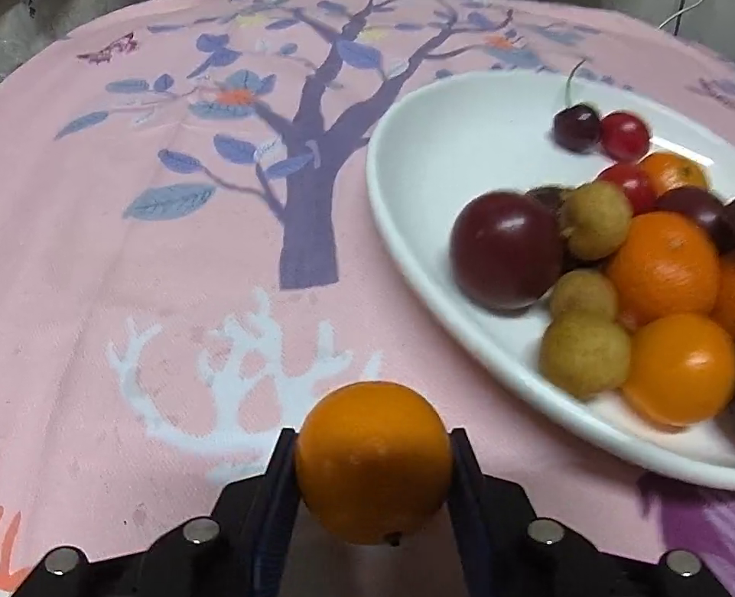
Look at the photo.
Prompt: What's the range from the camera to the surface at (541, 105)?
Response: 9.8 inches

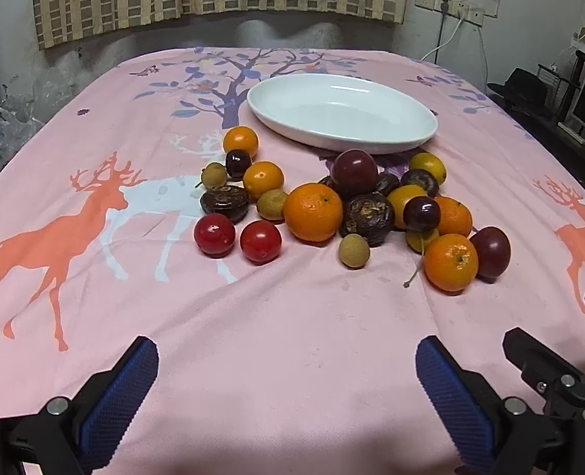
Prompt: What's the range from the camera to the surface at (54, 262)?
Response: 8.3 inches

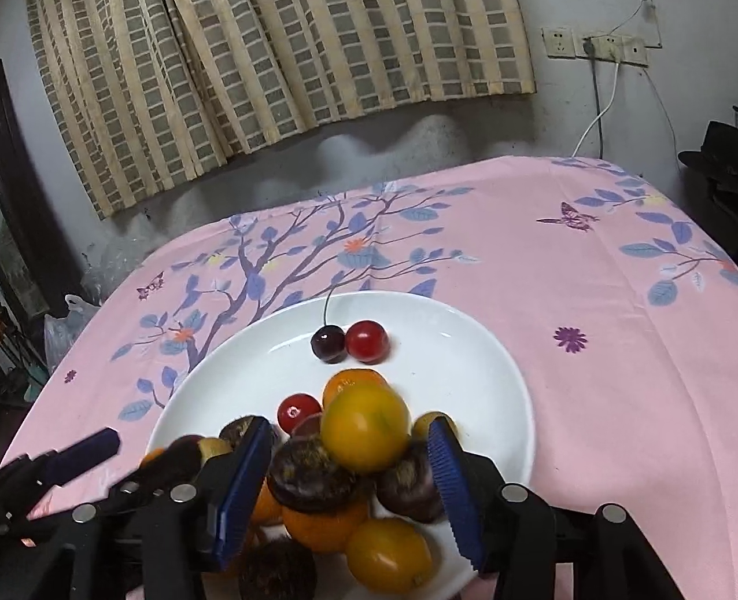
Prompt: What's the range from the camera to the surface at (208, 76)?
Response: 26.1 inches

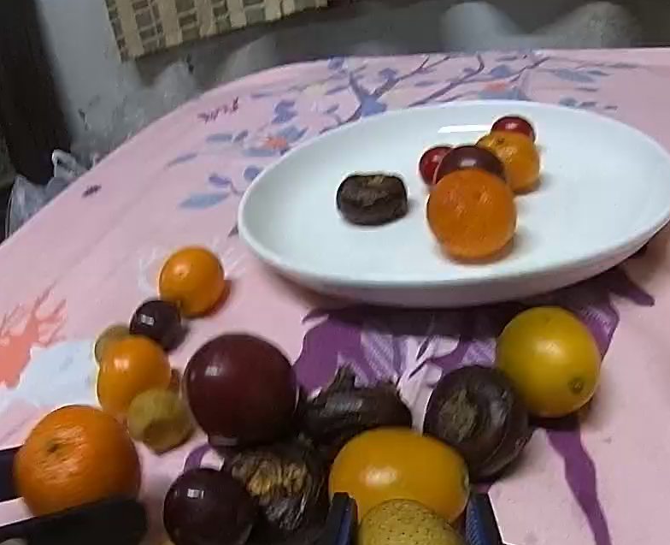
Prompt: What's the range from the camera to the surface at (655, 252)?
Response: 9.2 inches

